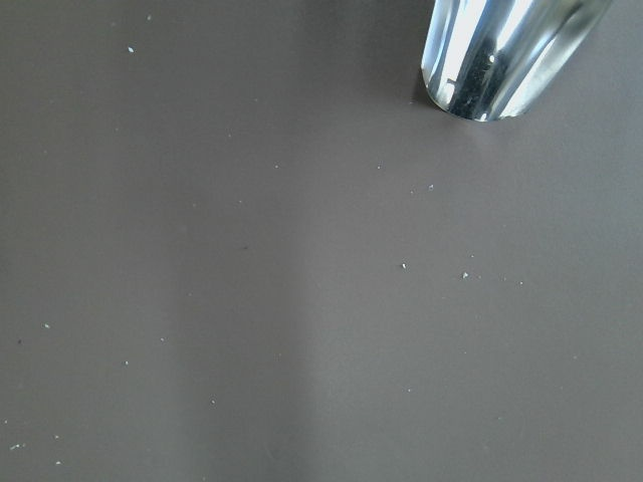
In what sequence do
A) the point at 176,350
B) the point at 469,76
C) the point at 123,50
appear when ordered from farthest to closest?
the point at 176,350
the point at 123,50
the point at 469,76

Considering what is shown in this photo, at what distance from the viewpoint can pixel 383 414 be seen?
32.4 cm

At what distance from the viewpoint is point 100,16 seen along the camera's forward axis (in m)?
0.297

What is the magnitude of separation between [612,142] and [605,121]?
0.046 ft

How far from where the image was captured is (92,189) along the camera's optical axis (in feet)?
1.027

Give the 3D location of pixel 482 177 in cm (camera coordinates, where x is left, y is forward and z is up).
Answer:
(-10.2, 29.7, 4.0)

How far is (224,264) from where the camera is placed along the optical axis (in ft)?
1.034

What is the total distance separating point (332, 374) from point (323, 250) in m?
0.087

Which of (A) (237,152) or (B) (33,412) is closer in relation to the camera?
(A) (237,152)

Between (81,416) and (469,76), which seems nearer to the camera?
(469,76)

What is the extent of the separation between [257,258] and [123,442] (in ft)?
0.563

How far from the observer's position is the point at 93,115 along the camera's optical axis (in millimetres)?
306

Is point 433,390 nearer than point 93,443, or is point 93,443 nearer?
point 433,390

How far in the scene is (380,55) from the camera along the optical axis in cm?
29.0

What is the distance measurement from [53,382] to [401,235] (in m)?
0.270

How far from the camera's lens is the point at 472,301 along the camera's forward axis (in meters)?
0.308

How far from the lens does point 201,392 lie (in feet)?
1.081

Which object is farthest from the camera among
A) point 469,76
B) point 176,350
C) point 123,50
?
point 176,350

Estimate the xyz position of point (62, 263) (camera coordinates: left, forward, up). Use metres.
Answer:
(0.180, 0.322, -0.017)

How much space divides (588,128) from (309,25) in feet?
0.606

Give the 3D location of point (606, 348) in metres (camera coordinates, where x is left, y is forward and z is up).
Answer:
(-0.188, 0.308, -0.073)

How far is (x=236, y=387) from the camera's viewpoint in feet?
1.073

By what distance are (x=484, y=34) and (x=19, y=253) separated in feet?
1.095
